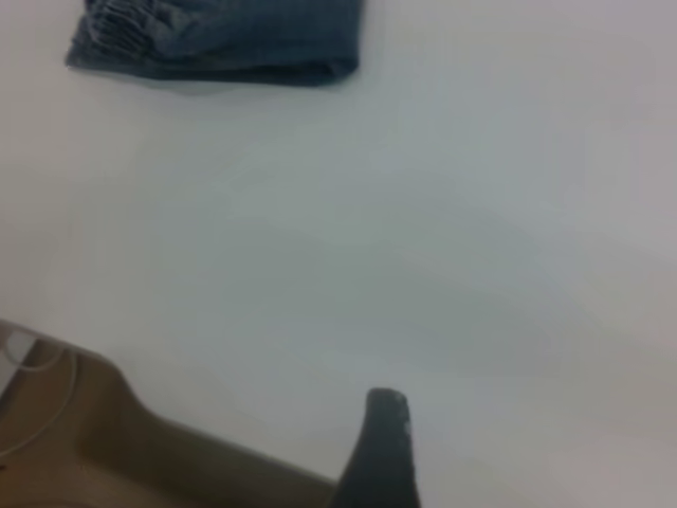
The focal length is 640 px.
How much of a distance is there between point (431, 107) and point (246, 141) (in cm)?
15.6

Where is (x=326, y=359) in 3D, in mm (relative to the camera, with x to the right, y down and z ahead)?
(-5, 68, 439)

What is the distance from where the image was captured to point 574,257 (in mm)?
460

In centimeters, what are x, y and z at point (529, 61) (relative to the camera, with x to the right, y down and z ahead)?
(16.6, -16.7, 54.9)

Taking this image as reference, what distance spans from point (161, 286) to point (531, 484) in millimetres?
286

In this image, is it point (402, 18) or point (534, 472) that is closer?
point (534, 472)

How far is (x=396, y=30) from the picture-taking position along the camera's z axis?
0.580 m

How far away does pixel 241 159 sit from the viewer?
0.528 m

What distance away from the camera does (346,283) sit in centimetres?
46.5

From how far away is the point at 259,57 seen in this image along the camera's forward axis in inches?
21.51

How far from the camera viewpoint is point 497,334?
0.437 m

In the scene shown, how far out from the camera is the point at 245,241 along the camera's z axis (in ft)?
1.606

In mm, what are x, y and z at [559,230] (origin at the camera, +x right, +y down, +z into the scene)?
(164, -21, 471)

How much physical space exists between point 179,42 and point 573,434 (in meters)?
0.428

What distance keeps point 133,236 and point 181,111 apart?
126 mm

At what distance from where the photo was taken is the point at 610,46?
21.59 inches

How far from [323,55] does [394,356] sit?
0.862 ft

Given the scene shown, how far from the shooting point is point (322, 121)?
0.539m

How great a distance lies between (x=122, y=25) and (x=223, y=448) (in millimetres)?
367
